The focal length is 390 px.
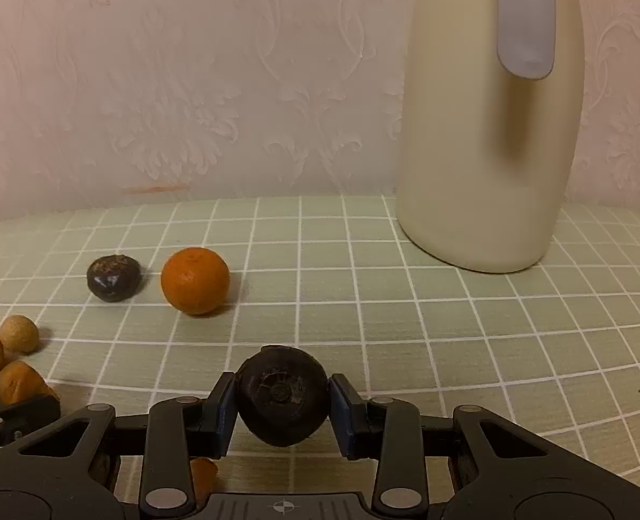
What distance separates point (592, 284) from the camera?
0.270 meters

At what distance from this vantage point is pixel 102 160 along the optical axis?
36.2 cm

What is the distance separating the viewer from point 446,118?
0.764 feet

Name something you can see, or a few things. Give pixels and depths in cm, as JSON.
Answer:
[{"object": "dark wrinkled fruit", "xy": [283, 399], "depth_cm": 12.7}]

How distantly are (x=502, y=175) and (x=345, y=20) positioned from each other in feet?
0.619

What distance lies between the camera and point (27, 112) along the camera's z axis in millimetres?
319

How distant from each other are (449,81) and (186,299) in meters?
0.207

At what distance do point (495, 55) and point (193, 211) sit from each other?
10.86 inches

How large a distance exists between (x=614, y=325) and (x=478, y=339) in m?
0.120

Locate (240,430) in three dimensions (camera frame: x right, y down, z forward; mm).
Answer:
(-38, 83, 181)

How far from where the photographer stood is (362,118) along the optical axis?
13.88 inches

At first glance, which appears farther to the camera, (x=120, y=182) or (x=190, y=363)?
(x=120, y=182)

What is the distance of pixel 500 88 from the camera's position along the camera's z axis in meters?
0.199

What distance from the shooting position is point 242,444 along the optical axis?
0.175 metres

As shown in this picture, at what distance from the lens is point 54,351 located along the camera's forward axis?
0.216 meters

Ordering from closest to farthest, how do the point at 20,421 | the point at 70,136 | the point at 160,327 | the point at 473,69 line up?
1. the point at 20,421
2. the point at 473,69
3. the point at 160,327
4. the point at 70,136

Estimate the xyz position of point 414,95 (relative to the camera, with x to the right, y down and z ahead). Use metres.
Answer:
(0.067, -0.113, 0.255)

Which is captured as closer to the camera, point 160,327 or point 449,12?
point 449,12
